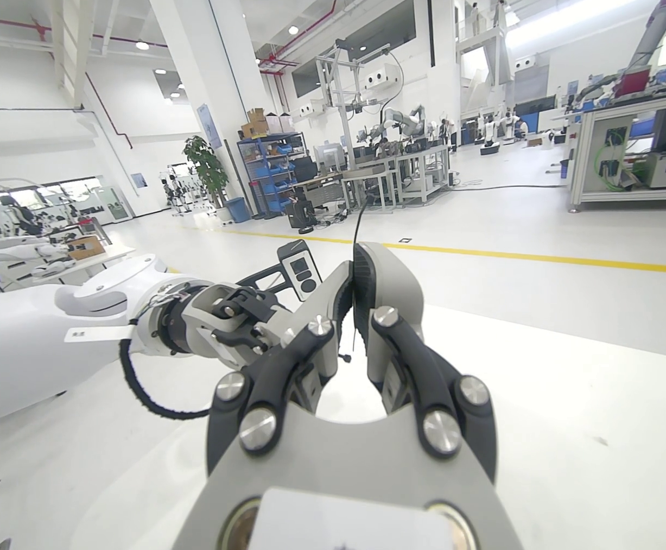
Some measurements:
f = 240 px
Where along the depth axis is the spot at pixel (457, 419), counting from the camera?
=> 0.2 feet
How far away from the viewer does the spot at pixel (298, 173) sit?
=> 14.7 feet
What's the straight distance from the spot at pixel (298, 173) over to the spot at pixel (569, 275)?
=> 13.7 feet
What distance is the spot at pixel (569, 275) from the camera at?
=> 5.0 feet
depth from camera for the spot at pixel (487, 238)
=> 7.4 feet
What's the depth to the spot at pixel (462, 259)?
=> 6.7 feet
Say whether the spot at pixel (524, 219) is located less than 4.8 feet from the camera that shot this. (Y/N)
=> N
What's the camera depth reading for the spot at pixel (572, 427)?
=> 1.0 feet
